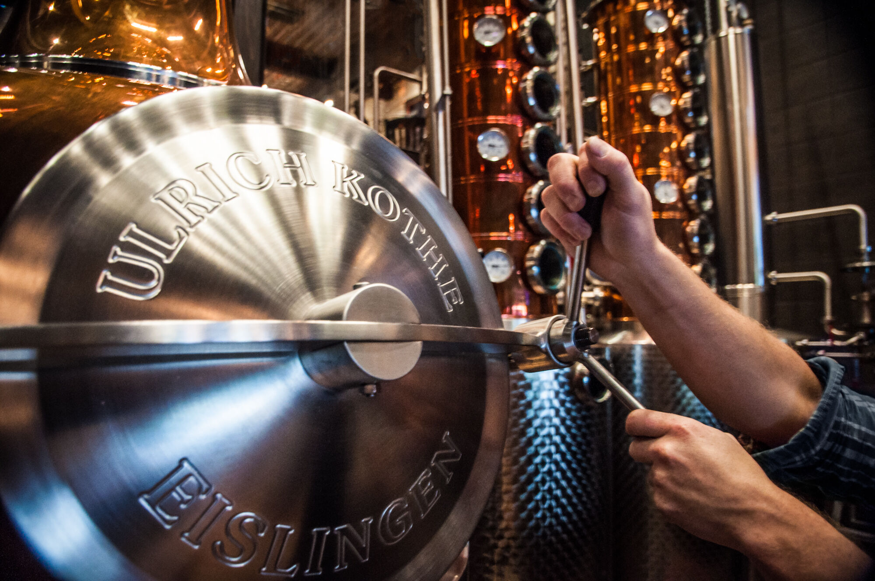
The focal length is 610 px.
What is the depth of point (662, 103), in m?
2.994
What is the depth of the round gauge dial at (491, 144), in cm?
204.7
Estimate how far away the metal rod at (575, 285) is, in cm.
79.2
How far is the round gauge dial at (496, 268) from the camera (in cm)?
194.9
